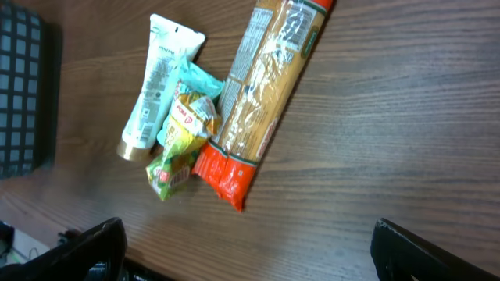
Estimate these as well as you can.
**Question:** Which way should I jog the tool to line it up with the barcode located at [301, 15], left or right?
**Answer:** Right.

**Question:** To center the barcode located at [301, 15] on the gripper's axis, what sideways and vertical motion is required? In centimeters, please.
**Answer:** Right 5.3 cm, up 8.0 cm.

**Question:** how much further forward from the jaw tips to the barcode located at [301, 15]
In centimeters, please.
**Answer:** About 21.3 cm.

